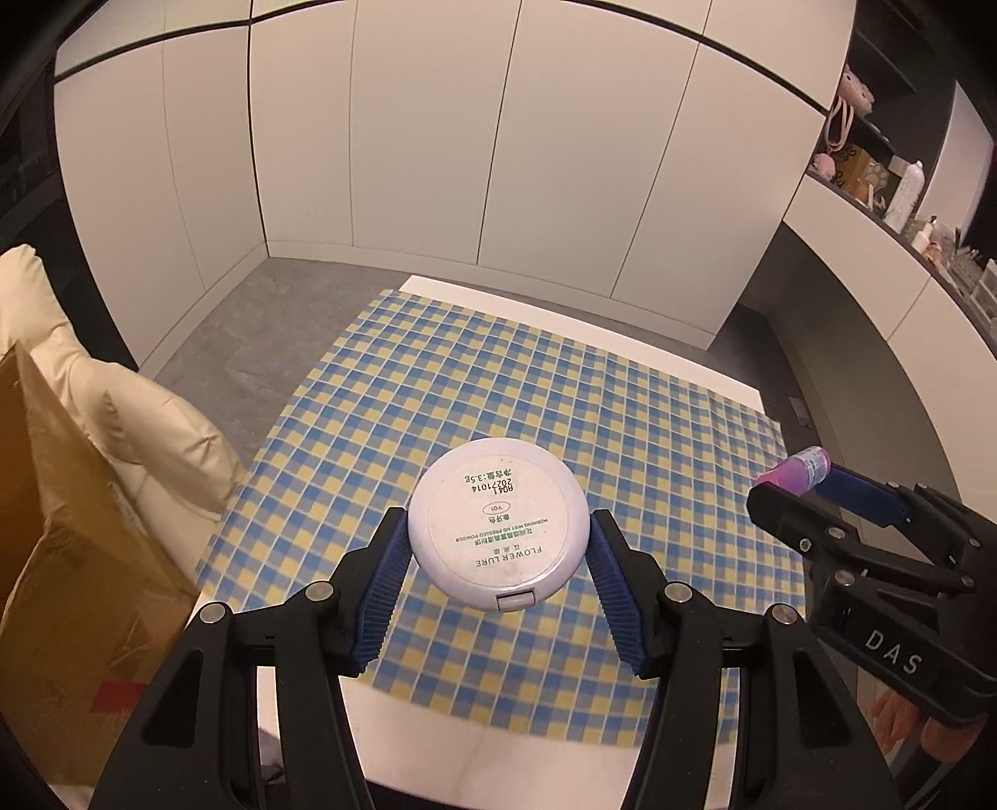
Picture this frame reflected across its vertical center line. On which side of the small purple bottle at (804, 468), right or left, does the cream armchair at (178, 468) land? Right
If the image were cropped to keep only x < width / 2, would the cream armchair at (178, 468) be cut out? No
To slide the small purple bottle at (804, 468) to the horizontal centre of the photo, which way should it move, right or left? Left
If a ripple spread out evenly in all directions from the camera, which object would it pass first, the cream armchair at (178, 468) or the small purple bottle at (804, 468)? The small purple bottle
